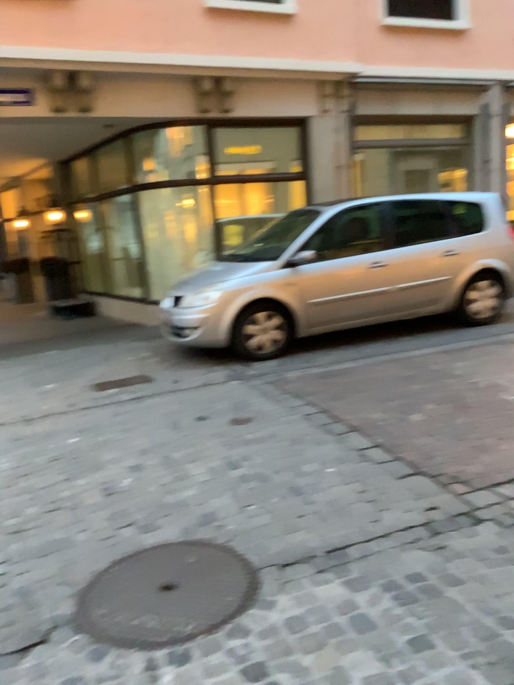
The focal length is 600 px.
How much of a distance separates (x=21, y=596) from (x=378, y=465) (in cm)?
192

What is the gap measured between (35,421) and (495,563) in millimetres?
3454

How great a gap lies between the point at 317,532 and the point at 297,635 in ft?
2.31

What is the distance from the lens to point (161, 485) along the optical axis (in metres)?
3.28

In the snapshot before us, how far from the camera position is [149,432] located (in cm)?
413

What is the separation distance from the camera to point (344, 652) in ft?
6.32

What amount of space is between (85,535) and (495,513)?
191 cm

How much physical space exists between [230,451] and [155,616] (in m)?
1.51

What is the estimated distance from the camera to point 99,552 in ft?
8.82

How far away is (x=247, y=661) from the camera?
193cm

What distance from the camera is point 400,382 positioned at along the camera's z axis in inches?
187

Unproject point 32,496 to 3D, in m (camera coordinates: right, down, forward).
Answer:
(-1.22, 0.84, 3.26)

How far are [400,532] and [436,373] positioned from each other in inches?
94.9

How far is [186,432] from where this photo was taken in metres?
4.07

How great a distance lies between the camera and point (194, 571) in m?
2.49

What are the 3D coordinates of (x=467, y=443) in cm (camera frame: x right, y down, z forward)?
(124, 60, 352)

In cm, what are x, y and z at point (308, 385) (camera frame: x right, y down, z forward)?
(43, 35, 492)

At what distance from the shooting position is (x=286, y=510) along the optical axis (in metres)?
2.92
